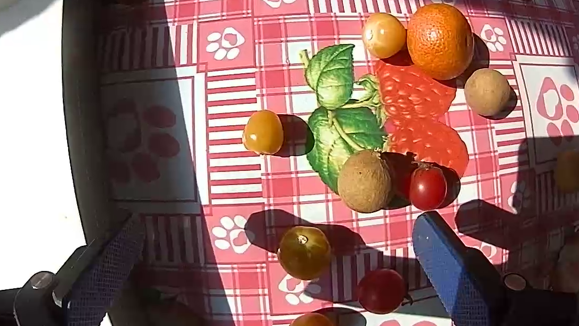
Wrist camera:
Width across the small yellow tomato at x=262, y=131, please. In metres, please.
0.017m
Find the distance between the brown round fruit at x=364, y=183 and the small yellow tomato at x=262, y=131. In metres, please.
0.047m
